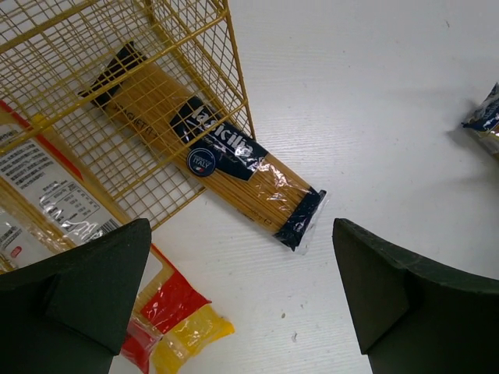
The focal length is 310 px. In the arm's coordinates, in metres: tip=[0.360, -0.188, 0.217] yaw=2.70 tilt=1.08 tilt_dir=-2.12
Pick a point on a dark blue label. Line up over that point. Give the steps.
Dark blue label: at (238, 155)
Going straight down, the gripper lands at: (212, 237)
Error right in the picture ≈ 0.023 m
Error up in the picture ≈ 0.085 m
Picture right, in the arm's axes = (cos(yaw), sin(yaw)) = (cos(2.70), sin(2.70)) = (-0.904, 0.427)
Picture up, in the arm's axes = (-sin(yaw), cos(yaw)) = (-0.427, -0.904)
Move = error right × picture right + error up × picture up = 0.023 × (-0.904, 0.427) + 0.085 × (-0.427, -0.904) = (-0.057, -0.067) m
Target = tip + move = (0.360, -0.188) + (-0.057, -0.067) = (0.303, -0.255) m
Distance to move = √((-0.057)² + (-0.067)²) = 0.088 m
Lined up already (within 0.02 m)? 0.088 ≥ 0.02, so no
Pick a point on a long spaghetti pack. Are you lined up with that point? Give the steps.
Long spaghetti pack: at (56, 208)
Going straight down, the gripper lands at: (212, 237)
Error right in the picture ≈ -0.123 m
Error up in the picture ≈ 0.018 m
Picture right, in the arm's axes = (cos(yaw), sin(yaw)) = (cos(2.70), sin(2.70)) = (-0.904, 0.427)
Picture up, in the arm's axes = (-sin(yaw), cos(yaw)) = (-0.427, -0.904)
Move = error right × picture right + error up × picture up = -0.123 × (-0.904, 0.427) + 0.018 × (-0.427, -0.904) = (0.104, -0.069) m
Target = tip + move = (0.360, -0.188) + (0.104, -0.069) = (0.464, -0.257) m
Distance to move = √(0.104² + (-0.069)²) = 0.125 m
Lined up (within 0.02 m)? 0.125 ≥ 0.02, so no
